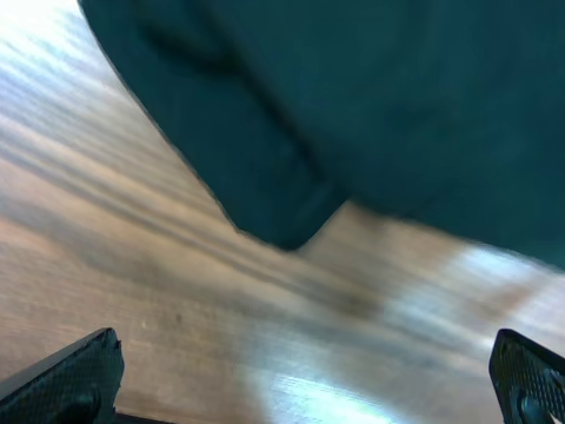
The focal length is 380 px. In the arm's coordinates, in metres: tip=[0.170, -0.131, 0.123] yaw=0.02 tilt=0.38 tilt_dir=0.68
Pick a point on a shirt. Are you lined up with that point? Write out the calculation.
Shirt: at (404, 118)
Spot straight below the gripper: (236, 219)
Error right in the picture ≈ 0.105 m
Error up in the picture ≈ 0.059 m
Picture right, in the arm's axes = (cos(yaw), sin(yaw)) = (cos(0.02), sin(0.02)) = (1.000, 0.020)
Picture up, in the arm's axes = (-sin(yaw), cos(yaw)) = (-0.020, 1.000)
Move = error right × picture right + error up × picture up = 0.105 × (1.000, 0.020) + 0.059 × (-0.020, 1.000) = (0.104, 0.061) m
Target = tip + move = (0.170, -0.131) + (0.104, 0.061) = (0.274, -0.070) m
Distance to move = √(0.104² + 0.061²) = 0.121 m
Lined up (within 0.02 m)? 0.121 ≥ 0.02, so no
